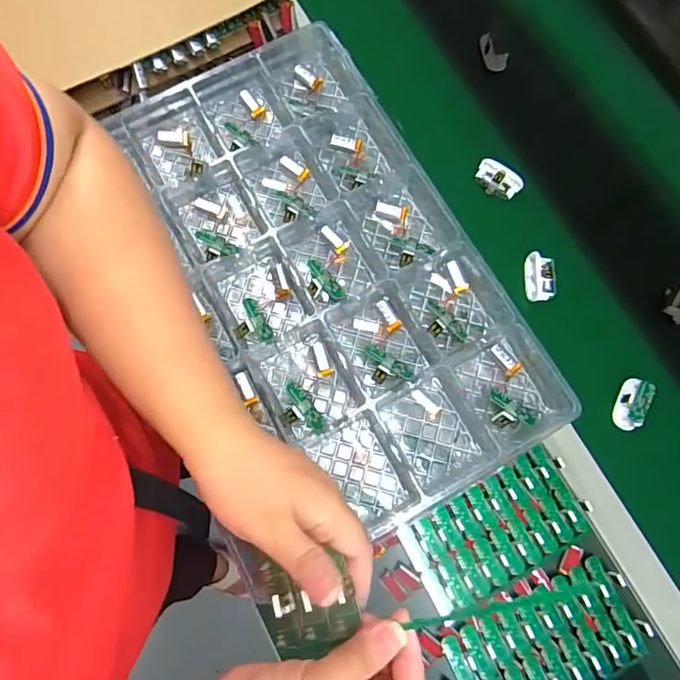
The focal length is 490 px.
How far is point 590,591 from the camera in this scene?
488 millimetres

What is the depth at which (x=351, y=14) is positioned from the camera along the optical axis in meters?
0.761

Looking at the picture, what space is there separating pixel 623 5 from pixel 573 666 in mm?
828

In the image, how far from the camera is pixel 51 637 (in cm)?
19.6

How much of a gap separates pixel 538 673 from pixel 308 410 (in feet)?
1.123

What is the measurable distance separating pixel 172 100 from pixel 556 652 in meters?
0.663

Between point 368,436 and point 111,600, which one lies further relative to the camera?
point 368,436

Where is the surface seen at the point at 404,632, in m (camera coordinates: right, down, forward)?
(0.035, 0.156, 0.259)

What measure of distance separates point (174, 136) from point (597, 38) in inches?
24.59

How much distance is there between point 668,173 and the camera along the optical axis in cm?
65.2

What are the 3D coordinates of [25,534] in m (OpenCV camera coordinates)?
(-0.118, 0.073, 0.183)

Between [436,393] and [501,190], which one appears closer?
[436,393]

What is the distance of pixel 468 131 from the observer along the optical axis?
0.759 meters

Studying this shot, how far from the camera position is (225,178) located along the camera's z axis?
0.488 m

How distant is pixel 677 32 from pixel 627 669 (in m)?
0.757

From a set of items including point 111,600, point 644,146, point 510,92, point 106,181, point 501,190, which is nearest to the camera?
point 111,600

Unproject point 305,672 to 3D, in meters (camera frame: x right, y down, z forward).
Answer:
(-0.018, 0.170, 0.249)

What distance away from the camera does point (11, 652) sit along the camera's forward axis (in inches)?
6.87

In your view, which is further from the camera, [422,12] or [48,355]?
[422,12]

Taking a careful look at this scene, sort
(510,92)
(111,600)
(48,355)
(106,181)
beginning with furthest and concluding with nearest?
(510,92) > (106,181) > (111,600) > (48,355)

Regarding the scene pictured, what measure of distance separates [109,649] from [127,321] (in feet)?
0.599

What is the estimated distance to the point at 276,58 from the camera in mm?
512

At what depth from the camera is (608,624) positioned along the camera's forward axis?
1.585 ft
